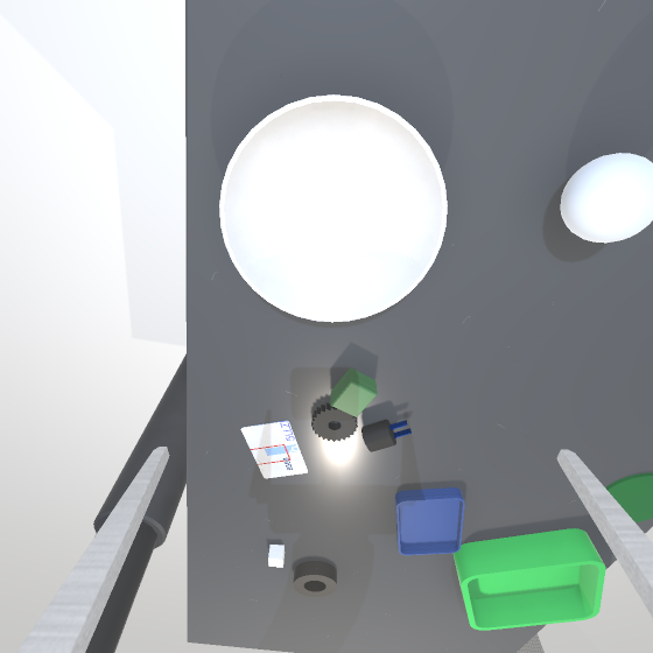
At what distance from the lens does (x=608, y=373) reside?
1.228 feet

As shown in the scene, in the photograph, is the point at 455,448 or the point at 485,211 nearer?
the point at 485,211

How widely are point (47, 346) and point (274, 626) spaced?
4.460 ft

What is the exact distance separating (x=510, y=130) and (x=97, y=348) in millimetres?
1607

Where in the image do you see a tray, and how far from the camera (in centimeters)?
(429, 520), 49.8 centimeters

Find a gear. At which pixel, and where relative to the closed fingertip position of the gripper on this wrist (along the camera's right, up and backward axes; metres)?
(332, 429), offset (-0.004, -0.072, -0.298)

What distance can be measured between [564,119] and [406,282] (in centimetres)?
14.9

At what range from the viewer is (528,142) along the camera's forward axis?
27.0 cm

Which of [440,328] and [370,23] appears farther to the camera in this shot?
[440,328]

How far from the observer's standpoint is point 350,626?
0.667 meters

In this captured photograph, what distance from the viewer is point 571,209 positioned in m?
0.259

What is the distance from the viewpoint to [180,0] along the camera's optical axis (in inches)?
37.44

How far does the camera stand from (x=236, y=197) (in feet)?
0.889

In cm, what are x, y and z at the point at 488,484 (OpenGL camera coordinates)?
(19.1, -18.7, -46.3)

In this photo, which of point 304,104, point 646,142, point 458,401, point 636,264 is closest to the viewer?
point 304,104

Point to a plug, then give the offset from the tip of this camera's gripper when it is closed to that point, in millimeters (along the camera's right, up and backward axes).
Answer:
(383, 434), offset (47, -73, -284)

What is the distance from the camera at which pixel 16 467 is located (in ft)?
6.169

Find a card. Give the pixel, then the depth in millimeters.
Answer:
(275, 449), 437 millimeters

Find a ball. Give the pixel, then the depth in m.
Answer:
[609,198], 0.240 m

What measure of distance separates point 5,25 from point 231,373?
4.034 feet

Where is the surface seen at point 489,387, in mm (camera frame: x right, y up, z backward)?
(160, -60, -386)

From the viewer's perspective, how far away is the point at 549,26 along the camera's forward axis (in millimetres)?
237

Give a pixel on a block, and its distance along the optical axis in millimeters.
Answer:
(353, 392), 362 millimeters
